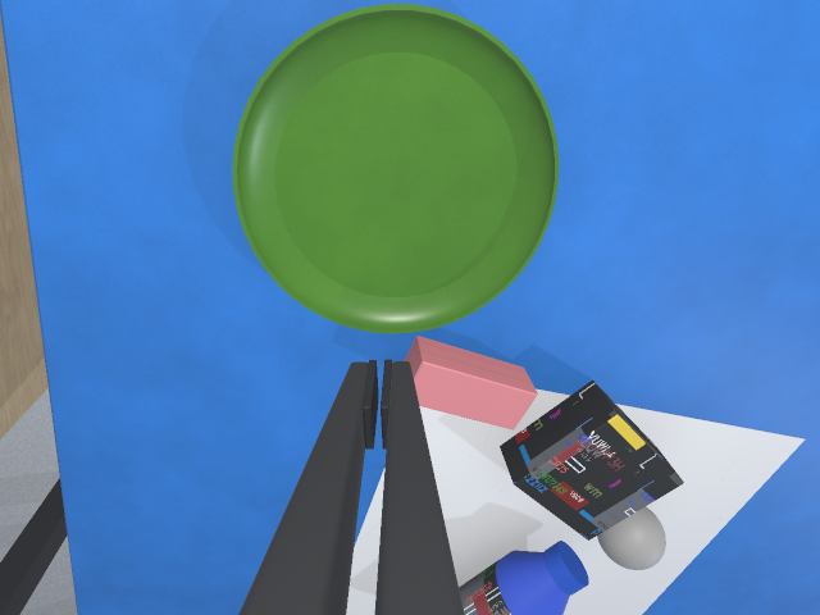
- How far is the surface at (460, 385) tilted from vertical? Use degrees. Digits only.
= 90
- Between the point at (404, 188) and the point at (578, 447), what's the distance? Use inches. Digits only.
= 6.6
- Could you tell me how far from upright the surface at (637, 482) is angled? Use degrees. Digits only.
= 90
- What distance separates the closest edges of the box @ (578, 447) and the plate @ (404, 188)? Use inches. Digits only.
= 3.7
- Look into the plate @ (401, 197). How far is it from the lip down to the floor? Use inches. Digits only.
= 0.4
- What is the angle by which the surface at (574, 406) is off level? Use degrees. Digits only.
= 90
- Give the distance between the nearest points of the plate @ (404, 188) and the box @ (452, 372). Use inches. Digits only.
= 0.4
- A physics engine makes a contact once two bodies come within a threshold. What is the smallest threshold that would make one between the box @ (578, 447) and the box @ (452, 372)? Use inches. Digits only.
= 1.1
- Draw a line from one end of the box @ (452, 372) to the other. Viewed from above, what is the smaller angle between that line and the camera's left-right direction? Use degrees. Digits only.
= 23
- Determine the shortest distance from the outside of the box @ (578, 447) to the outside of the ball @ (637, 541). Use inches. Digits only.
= 0.5
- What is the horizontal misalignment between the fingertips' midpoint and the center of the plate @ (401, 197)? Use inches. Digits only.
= 1.5
